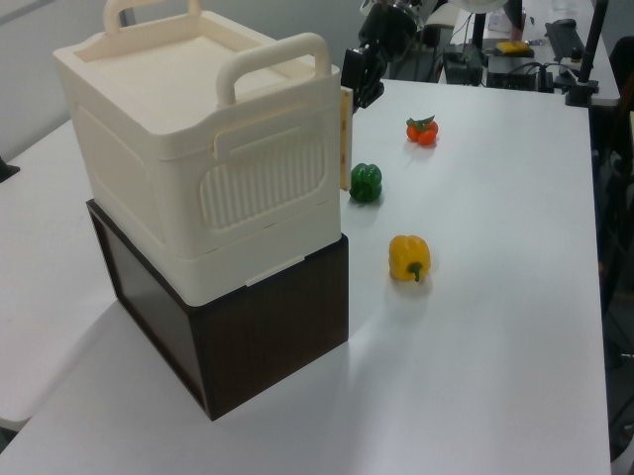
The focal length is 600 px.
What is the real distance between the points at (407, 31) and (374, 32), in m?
0.05
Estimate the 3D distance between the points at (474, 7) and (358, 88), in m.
0.20
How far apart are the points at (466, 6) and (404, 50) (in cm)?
10.8
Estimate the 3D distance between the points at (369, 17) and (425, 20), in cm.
8.2
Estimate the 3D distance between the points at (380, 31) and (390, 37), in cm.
1.7
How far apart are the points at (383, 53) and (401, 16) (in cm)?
5.8
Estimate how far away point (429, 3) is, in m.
0.88
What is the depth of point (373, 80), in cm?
90.5
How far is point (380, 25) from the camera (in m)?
0.87
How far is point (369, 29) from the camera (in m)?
0.88
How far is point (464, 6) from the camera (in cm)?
88.7
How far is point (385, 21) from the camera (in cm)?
86.9
